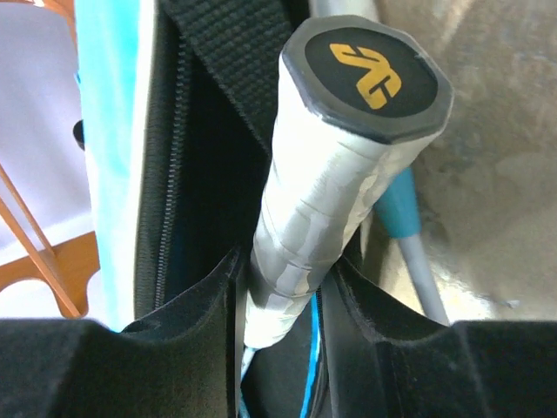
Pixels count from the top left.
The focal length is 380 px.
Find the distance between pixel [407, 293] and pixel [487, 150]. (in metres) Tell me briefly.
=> Pixel [487, 150] lies at a distance from pixel [407, 293] of about 0.071 metres.
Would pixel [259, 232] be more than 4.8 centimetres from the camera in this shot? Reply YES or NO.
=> YES.
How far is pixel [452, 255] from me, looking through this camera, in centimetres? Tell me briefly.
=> Along the camera's viewing axis, pixel [452, 255] is 12.5 centimetres out.
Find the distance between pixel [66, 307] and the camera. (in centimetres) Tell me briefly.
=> The range from the camera to pixel [66, 307] is 63.2 centimetres.
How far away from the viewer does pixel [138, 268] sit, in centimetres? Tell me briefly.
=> Measured from the camera, pixel [138, 268] is 13.6 centimetres away.
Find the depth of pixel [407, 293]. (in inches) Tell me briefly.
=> Pixel [407, 293] is at a depth of 5.9 inches.
